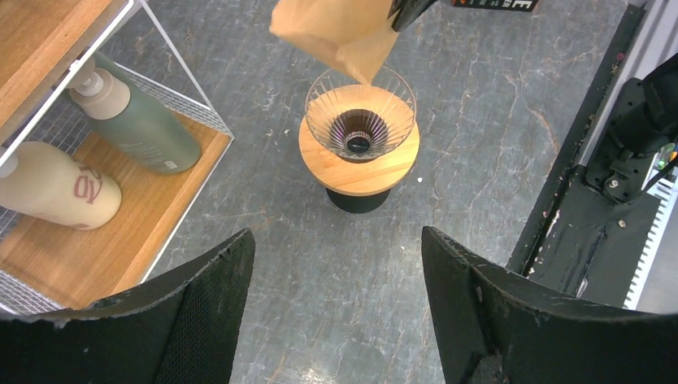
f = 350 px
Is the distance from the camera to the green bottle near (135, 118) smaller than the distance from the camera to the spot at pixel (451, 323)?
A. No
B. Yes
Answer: A. No
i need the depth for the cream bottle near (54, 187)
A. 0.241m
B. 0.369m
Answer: B. 0.369m
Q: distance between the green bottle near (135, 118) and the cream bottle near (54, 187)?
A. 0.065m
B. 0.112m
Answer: B. 0.112m
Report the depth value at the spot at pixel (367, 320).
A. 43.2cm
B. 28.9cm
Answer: A. 43.2cm
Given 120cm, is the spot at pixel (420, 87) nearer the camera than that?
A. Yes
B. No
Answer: A. Yes
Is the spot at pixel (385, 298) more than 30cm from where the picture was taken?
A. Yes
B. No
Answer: A. Yes
